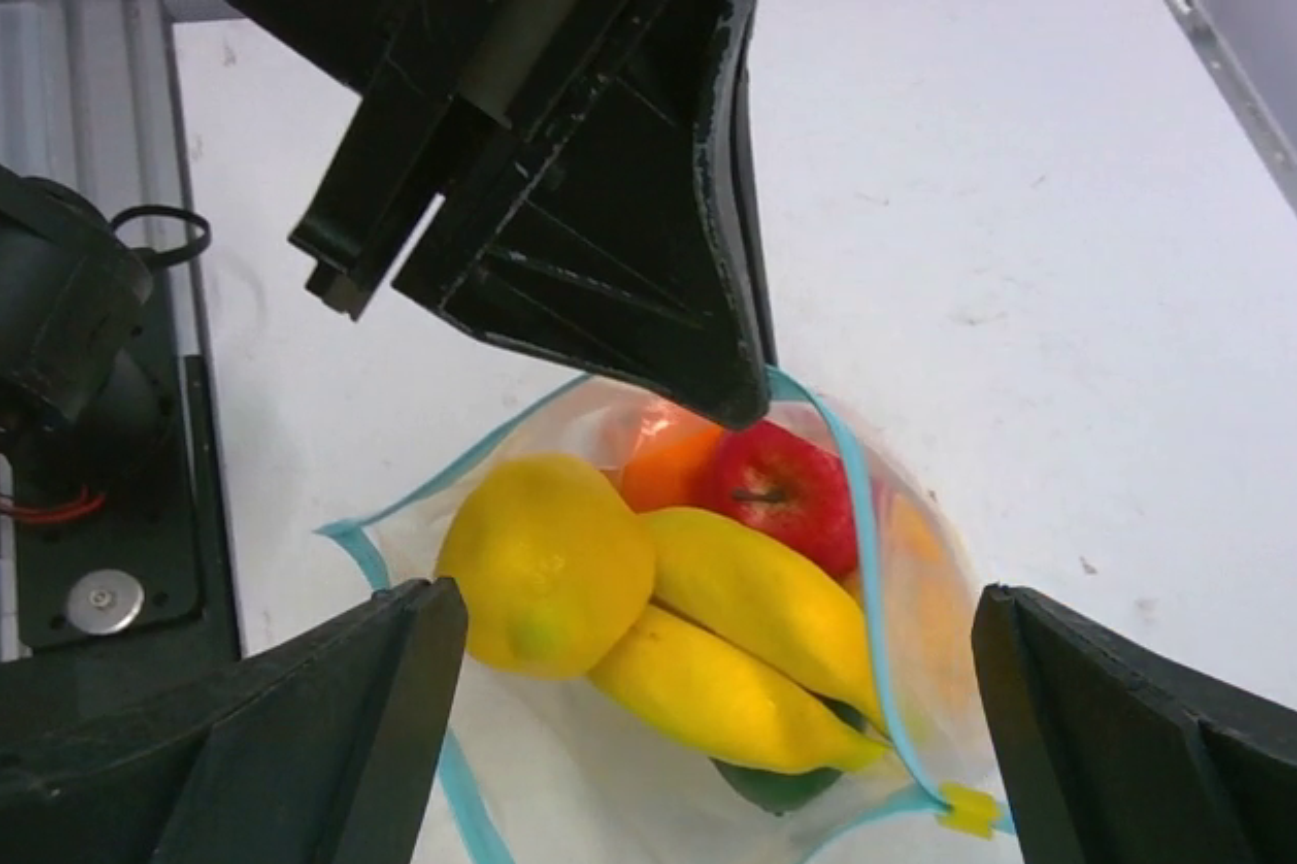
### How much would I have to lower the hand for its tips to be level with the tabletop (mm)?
The tips are 281 mm up.

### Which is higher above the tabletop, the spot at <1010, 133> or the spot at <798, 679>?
It's the spot at <798, 679>.

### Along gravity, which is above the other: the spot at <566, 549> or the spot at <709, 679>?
The spot at <566, 549> is higher.

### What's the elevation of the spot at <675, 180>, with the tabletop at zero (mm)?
It's 301 mm up.

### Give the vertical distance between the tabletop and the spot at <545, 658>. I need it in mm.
It's 163 mm up.

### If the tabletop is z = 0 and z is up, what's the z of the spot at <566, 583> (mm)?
Its height is 170 mm.

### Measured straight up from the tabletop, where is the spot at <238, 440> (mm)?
It's 0 mm up.

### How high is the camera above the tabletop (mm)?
It's 424 mm up.

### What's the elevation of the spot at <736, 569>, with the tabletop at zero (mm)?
Its height is 154 mm.

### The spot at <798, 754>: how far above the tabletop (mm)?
It's 143 mm up.

